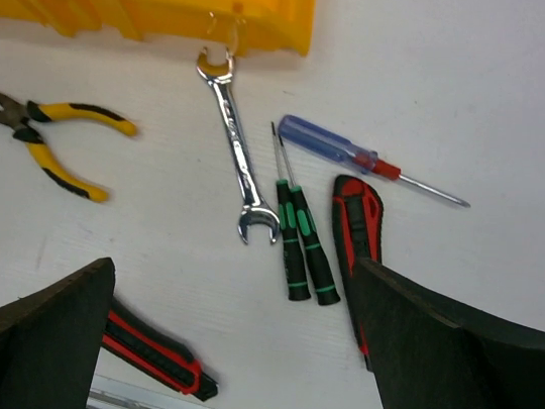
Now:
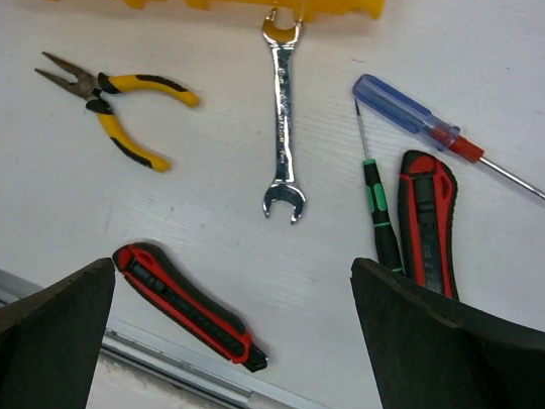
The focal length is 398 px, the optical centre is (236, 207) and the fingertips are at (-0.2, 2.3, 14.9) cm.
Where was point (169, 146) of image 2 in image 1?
[105, 176]
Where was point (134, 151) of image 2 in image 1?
[69, 182]
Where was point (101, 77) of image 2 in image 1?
[30, 105]
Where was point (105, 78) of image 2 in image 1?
[34, 106]
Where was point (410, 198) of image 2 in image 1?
[343, 218]
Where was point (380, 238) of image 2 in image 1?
[311, 260]
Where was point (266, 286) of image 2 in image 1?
[213, 312]
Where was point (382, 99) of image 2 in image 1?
[304, 135]
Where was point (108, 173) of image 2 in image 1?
[39, 205]
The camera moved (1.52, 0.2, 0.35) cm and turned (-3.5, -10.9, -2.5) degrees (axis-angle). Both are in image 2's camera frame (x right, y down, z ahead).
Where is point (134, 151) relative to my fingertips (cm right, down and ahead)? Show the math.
Match in image 1: (69, 182)
Lens distortion: small
With the camera's turn undone = (69, 182) rotated by (3.5, 10.9, 2.5) degrees = (153, 154)
Shift in x = 153 - 134 = 19 px
Pixels from centre = 153 - 236 = -83 px
Depth = (focal length * move right - pixels from centre * move ahead) / shift = (398 * 1.52 - (-83) * 0.35) / 19 = (604.96 - (-29.05)) / 19 = 634.01 / 19 = 33.4 cm
Right of the camera = (x - centre x) * depth / focal length = (134 - 236) * 33.4 / 398 = -8.6 cm
Down from the camera = (y - centre y) * depth / focal length = (151 - 207) * 33.4 / 398 = -4.7 cm
From the fingertips = (right, down, depth) - fingertips = (-8.6, -4.7, 33.4) - (-0.2, 2.3, 14.9) = (-8.4, -7.0, 18.5) cm
Is that point where the fingertips would close? no
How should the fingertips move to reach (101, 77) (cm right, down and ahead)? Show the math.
Match in image 1: (30, 105)
Lens distortion: small
With the camera's turn undone = (30, 105) rotated by (3.5, 10.9, 2.5) degrees = (120, 80)
Shift in x = 120 - 101 = 19 px
Pixels from centre = 120 - 236 = -116 px
Depth = (focal length * move right - pixels from centre * move ahead) / shift = (398 * 1.52 - (-116) * 0.35) / 19 = (604.96 - (-40.6)) / 19 = 645.56 / 19 = 34.0 cm
Right of the camera = (x - centre x) * depth / focal length = (101 - 236) * 34.0 / 398 = -11.5 cm
Down from the camera = (y - centre y) * depth / focal length = (77 - 207) * 34.0 / 398 = -11.1 cm
From the fingertips = (right, down, depth) - fingertips = (-11.5, -11.1, 34.0) - (-0.2, 2.3, 14.9) = (-11.3, -13.4, 19.1) cm
Is that point where the fingertips would close? no
